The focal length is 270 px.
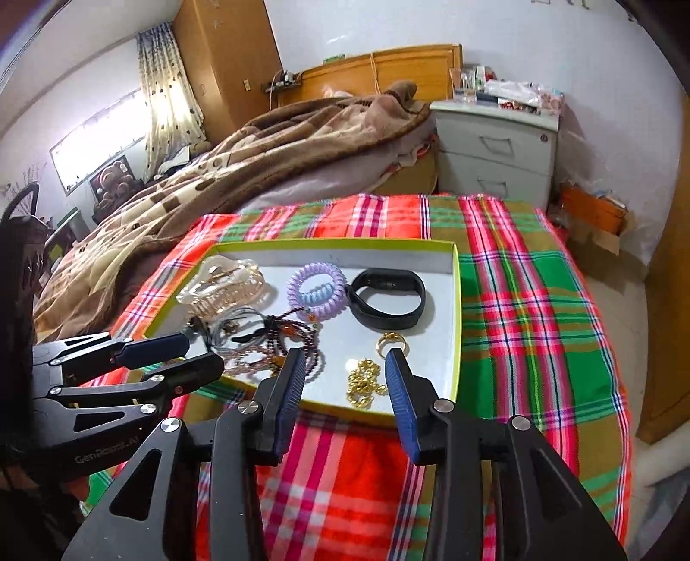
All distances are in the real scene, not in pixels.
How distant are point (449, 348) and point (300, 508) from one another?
14.8cm

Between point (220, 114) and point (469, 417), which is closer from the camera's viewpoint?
point (469, 417)

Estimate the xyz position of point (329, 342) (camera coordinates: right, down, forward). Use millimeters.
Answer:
(-10, 41, 203)

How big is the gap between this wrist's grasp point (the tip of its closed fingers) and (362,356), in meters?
0.063

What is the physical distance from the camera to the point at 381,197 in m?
0.348

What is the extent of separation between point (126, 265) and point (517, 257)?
65.6 cm

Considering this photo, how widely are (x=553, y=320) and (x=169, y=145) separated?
2776 millimetres

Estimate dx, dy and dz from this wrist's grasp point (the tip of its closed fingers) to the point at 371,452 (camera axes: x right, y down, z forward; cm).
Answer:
(1.6, 6.2, 1.0)

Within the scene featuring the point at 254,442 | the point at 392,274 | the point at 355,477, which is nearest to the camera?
the point at 254,442

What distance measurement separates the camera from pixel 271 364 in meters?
0.195

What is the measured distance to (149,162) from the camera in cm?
165.7

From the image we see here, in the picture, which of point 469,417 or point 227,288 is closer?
point 469,417

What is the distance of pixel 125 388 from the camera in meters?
0.087

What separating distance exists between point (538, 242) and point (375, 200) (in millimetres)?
215

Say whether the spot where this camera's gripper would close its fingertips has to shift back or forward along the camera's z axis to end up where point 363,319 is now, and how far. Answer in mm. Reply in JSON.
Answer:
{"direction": "forward", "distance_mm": 74}

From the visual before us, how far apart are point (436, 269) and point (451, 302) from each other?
0.126 feet

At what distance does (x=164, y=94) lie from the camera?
1485 millimetres

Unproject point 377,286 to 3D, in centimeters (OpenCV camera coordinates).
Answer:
(3.0, -0.3, 22.5)

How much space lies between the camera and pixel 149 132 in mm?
1559

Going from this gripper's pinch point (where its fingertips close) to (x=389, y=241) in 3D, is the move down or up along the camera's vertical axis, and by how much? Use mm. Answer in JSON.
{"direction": "up", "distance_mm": 80}

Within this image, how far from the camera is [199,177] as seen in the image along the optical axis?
85.9 cm

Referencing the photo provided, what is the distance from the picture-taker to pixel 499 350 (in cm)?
16.5

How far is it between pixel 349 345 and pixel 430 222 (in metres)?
0.176

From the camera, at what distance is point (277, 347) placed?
0.202 metres

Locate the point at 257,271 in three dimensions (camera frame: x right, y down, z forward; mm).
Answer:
(-82, -18, 245)

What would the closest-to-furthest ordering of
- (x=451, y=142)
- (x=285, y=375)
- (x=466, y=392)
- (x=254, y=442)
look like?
(x=254, y=442)
(x=285, y=375)
(x=466, y=392)
(x=451, y=142)
